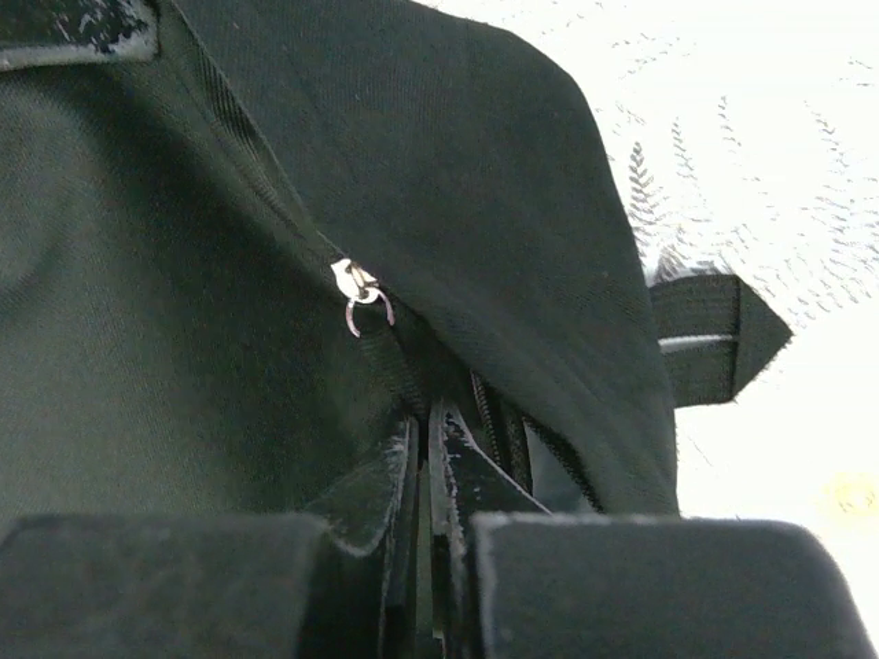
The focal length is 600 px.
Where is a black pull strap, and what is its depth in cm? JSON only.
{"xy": [708, 305], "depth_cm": 24.0}
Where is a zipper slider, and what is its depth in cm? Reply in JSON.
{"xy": [356, 282], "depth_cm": 13.5}
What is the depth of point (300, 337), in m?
0.17
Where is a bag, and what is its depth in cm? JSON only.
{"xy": [133, 168], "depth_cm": 15.9}
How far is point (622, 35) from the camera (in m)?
0.24
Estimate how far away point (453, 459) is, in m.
0.10
